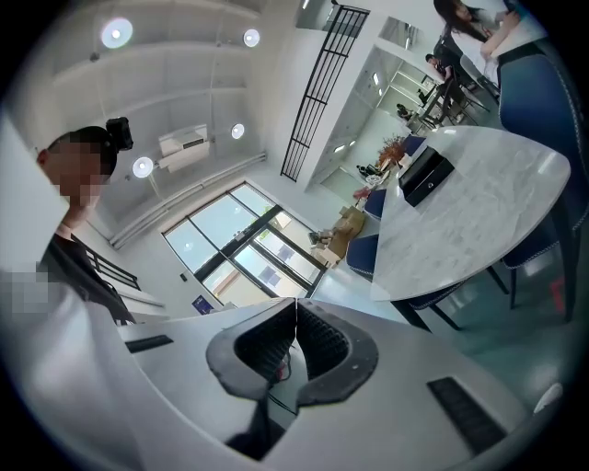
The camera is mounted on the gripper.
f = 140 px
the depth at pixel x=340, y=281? 3.25 metres
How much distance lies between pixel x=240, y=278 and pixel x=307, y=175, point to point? 3.98 metres
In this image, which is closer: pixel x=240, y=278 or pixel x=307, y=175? pixel x=240, y=278
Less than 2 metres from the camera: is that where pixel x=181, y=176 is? no
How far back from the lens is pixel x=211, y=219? 3.86 metres
